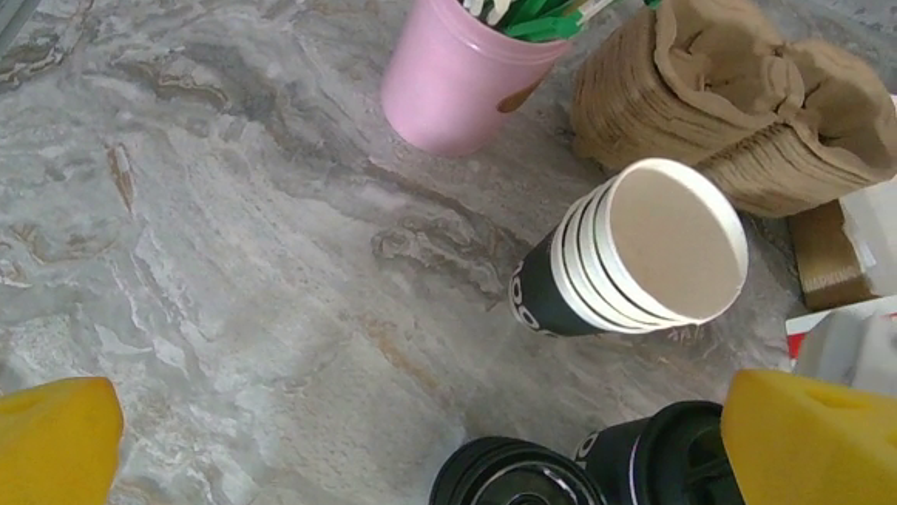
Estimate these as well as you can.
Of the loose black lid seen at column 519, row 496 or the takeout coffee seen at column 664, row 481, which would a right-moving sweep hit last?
the takeout coffee
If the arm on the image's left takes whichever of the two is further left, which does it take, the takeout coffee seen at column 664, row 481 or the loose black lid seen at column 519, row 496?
the loose black lid
